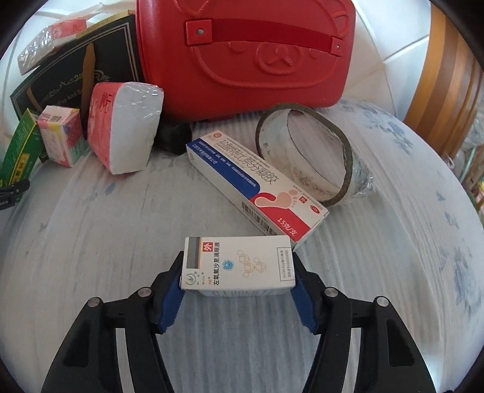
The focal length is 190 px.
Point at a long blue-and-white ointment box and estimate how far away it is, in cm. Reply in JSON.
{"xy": [257, 181], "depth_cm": 13.6}
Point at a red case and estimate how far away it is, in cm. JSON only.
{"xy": [242, 54], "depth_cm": 14.8}
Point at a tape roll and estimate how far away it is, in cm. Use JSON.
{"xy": [305, 151], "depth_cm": 19.4}
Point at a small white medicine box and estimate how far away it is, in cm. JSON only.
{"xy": [239, 266], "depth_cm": 9.3}
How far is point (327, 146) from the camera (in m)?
0.20
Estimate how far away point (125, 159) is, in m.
0.15
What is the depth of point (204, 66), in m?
0.15
